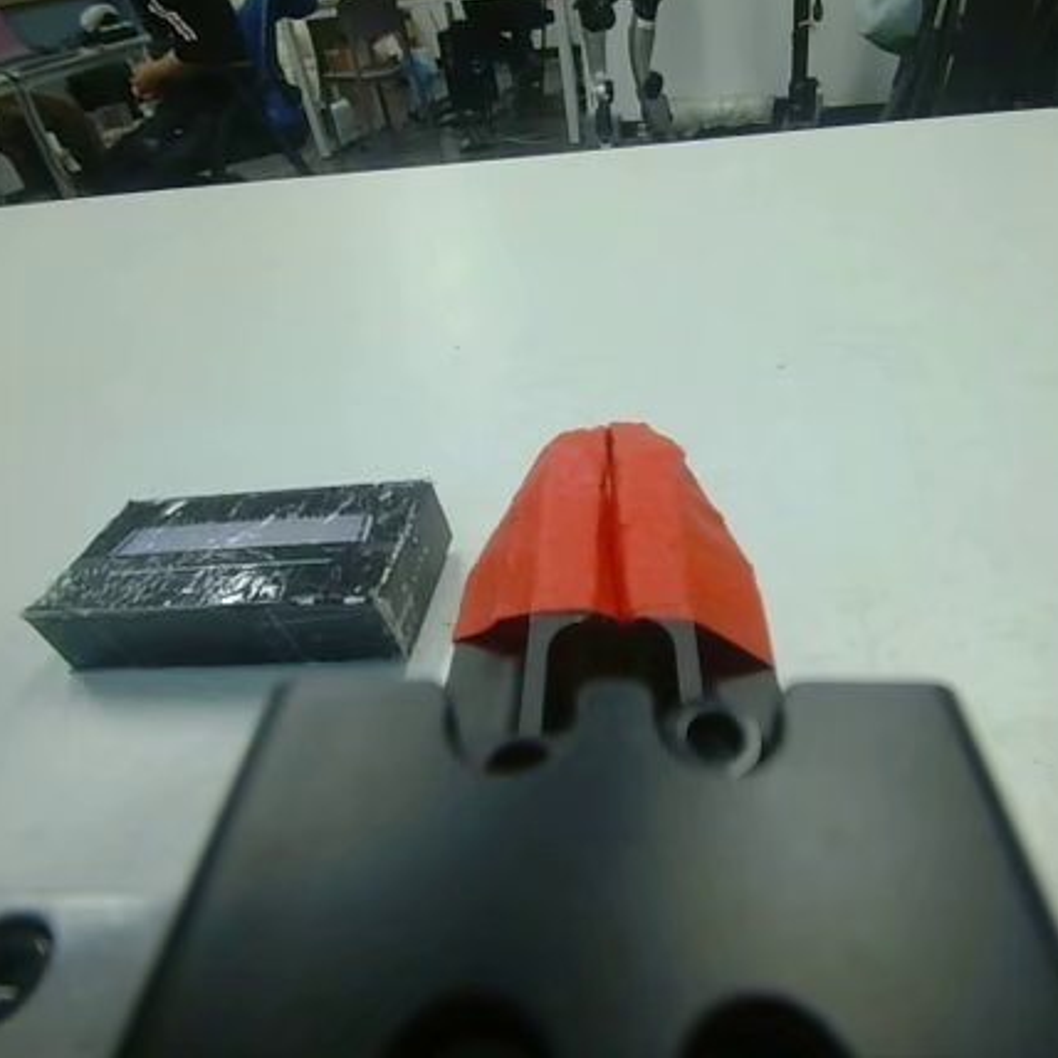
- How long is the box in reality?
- From one end to the other, the box is roughly 118 millimetres.
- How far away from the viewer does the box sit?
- From the viewpoint of this photo, the box is 213 millimetres away.
